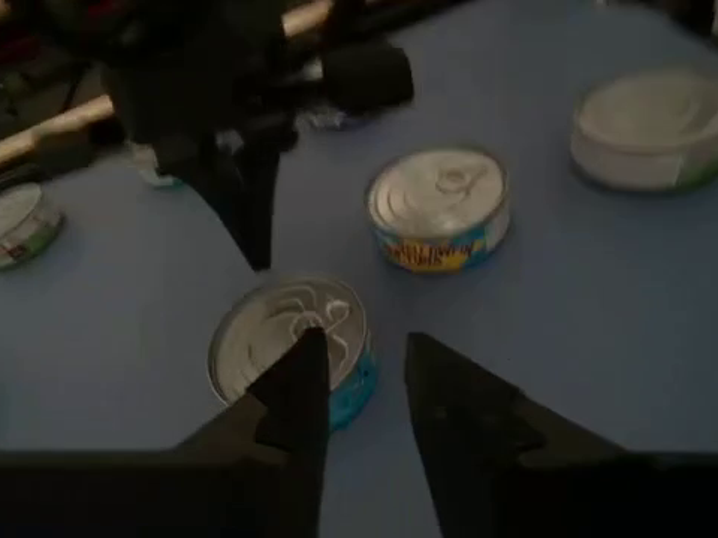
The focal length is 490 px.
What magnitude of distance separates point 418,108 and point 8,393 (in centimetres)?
37.7

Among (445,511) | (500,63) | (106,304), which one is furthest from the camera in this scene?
(500,63)

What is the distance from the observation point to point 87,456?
0.034 meters

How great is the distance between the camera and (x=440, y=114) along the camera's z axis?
395mm

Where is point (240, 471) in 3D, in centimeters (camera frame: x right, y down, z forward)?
(-0.9, 1.5, 3.5)

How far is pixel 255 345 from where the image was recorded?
240mm

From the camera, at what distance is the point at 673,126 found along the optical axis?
0.896 ft

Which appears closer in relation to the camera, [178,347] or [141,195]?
[178,347]

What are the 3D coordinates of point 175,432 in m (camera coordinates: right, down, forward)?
(-0.102, 0.091, 0.262)

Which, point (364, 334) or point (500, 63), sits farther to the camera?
point (500, 63)

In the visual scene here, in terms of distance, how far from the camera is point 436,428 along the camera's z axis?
87 millimetres

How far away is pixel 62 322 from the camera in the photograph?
35.2cm

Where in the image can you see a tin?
(287, 341)

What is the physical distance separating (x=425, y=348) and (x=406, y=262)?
19.0 cm

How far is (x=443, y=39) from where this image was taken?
47.9 cm

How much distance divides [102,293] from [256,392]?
341 mm

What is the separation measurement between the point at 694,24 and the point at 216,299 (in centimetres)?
41.1

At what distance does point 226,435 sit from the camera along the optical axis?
0.198ft
